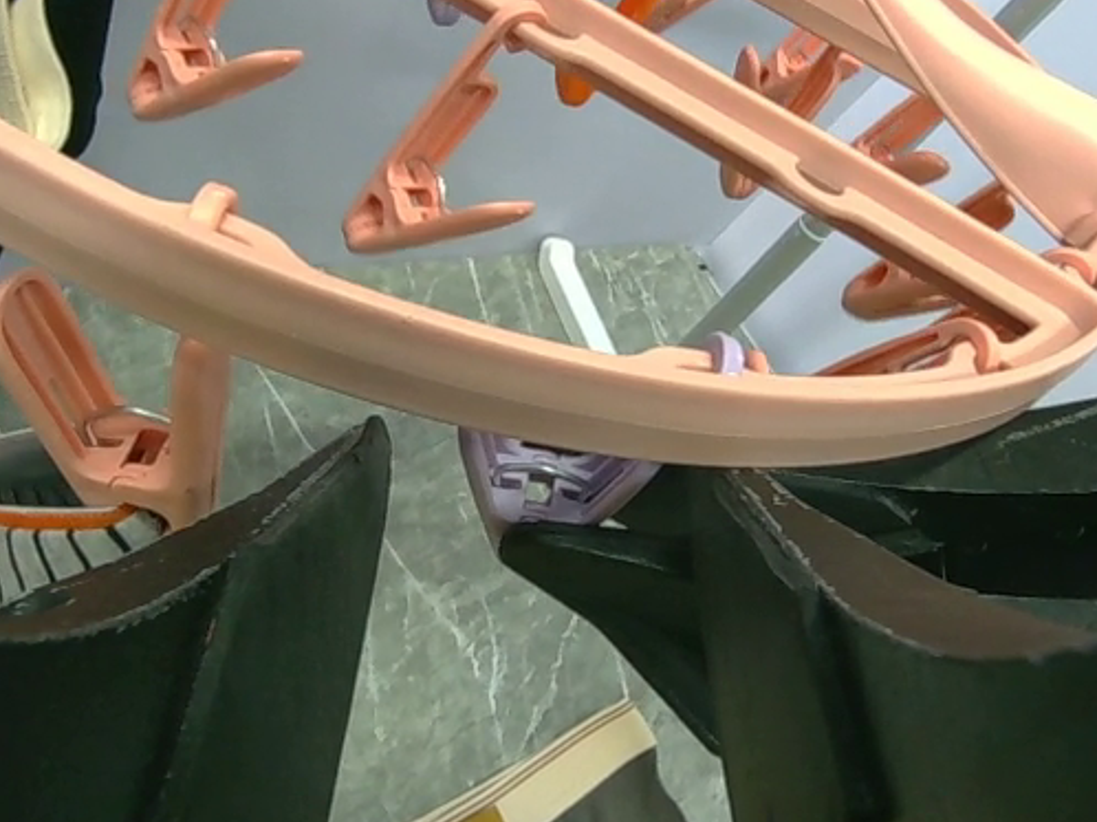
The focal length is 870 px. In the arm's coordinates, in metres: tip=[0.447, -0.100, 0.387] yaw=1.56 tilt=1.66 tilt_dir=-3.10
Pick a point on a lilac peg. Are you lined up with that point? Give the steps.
Lilac peg: pixel (565, 470)
Going straight down, the gripper lands at: (523, 457)
Error right in the picture ≈ 0.008 m
Error up in the picture ≈ -0.001 m
Picture right, in the arm's axes = (cos(yaw), sin(yaw)) = (cos(1.56), sin(1.56)) = (0.011, 1.000)
Picture up, in the arm's axes = (-sin(yaw), cos(yaw)) = (-1.000, 0.011)
Move = error right × picture right + error up × picture up = 0.008 × (0.011, 1.000) + (-0.001) × (-1.000, 0.011) = (0.001, 0.008) m
New position = tip + move = (0.447, -0.100) + (0.001, 0.008) = (0.448, -0.092) m
Length of the move = √(0.001² + 0.008²) = 0.008 m
Lined up (within 0.02 m)? 0.008 < 0.02, so yes
